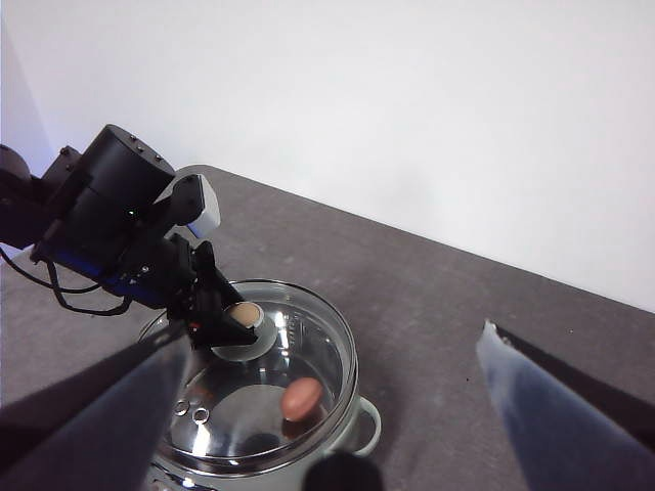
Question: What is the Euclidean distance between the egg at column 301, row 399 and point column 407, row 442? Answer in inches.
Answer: 6.3

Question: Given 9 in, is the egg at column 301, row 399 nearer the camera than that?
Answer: no

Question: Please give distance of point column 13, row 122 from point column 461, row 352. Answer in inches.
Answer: 48.3

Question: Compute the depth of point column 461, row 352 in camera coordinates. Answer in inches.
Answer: 27.3

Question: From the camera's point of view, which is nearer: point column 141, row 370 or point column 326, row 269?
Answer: point column 141, row 370

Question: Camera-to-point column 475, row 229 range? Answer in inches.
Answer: 33.7

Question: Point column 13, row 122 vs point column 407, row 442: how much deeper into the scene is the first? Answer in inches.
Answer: 24.2

